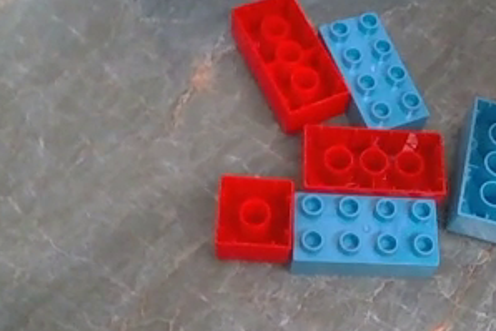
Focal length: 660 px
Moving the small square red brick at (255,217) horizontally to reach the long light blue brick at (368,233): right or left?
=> Right.
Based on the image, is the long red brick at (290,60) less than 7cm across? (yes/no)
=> Yes.
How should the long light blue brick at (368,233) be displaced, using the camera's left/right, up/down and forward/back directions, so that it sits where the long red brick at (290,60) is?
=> 3.6cm left, then 8.4cm up, then 3.4cm forward.
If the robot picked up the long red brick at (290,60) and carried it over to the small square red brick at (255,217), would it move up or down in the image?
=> Down.
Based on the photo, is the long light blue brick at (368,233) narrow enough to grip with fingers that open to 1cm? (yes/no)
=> No.
